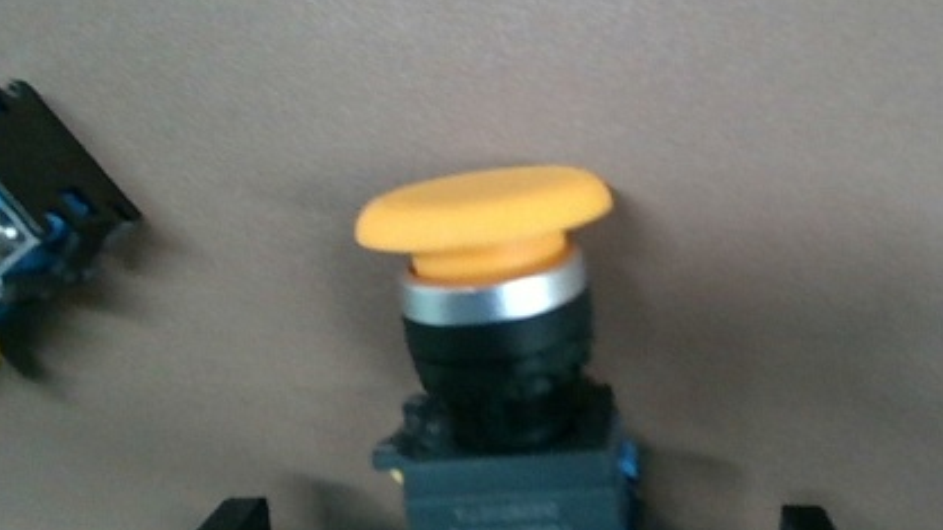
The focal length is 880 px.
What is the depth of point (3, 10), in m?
0.152
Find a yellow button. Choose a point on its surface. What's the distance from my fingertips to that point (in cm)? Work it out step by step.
Where the fingertips would meet: pixel (532, 524), depth ≈ 16.4 cm
Yellow button: pixel (497, 224), depth ≈ 12.1 cm
Forward = object depth - fingertip depth = 12.1 - 16.4 = -4.3 cm
Right of the fingertips ≈ -0.2 cm
Down from the fingertips ≈ -5.7 cm
Total distance = √(forward² + right² + down²) = √((-4.3)² + (-0.2)² + (-5.7)²) = 7.1 cm
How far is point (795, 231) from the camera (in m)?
0.149
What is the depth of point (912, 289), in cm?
14.9
